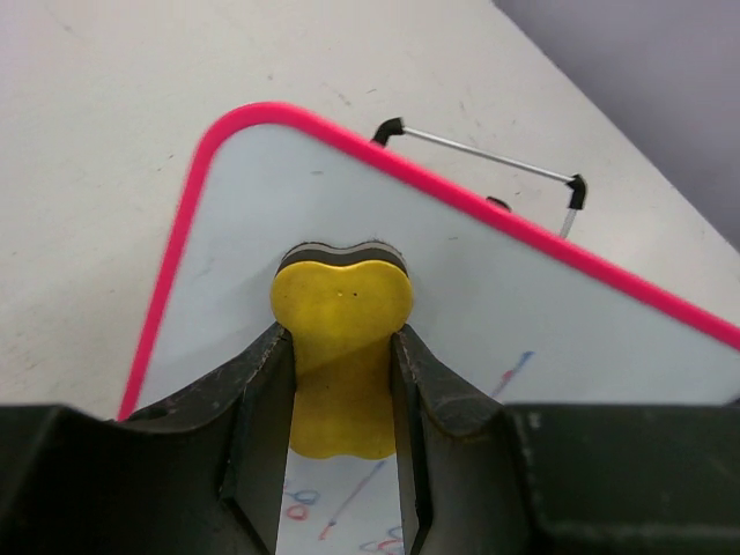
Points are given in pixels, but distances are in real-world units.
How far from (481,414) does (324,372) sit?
0.067 meters

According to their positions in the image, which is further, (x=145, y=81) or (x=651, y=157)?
(x=651, y=157)

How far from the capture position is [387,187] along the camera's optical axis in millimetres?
131

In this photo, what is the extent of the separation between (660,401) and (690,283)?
38.8cm

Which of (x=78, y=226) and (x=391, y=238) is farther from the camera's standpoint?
(x=78, y=226)

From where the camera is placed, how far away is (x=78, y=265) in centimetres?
30.4

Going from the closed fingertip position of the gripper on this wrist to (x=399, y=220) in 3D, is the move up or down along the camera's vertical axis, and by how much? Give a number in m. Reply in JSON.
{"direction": "up", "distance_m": 0.035}

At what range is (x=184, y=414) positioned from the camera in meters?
0.075

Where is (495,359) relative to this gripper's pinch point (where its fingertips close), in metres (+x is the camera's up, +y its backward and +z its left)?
(-0.009, -0.003, -0.050)

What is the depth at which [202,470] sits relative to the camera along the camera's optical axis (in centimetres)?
6.1

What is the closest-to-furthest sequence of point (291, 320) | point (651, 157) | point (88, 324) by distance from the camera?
point (291, 320) < point (88, 324) < point (651, 157)

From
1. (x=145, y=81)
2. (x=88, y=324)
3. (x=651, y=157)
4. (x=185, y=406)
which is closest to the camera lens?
(x=185, y=406)

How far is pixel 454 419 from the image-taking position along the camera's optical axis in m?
0.072

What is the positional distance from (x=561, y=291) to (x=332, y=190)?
3.05 inches

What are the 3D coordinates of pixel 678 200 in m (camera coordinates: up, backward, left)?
(0.093, -0.514, -0.362)

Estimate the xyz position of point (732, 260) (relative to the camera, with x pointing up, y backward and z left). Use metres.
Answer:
(0.023, -0.494, -0.409)

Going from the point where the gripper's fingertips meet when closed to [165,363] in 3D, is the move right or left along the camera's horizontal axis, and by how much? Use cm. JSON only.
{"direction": "left", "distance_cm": 6.3}

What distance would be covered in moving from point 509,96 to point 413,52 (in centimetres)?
11.6

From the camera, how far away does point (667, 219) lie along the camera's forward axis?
19.44 inches

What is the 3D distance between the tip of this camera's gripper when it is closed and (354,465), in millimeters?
58

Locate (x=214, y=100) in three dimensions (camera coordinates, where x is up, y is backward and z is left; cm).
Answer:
(15.5, -38.6, 12.5)

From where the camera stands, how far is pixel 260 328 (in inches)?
5.96

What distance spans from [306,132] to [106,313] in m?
0.238

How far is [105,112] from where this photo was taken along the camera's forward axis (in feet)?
1.159

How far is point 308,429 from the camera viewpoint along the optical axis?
0.141 m

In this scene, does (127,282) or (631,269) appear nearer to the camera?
(127,282)

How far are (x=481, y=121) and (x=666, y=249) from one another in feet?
0.777
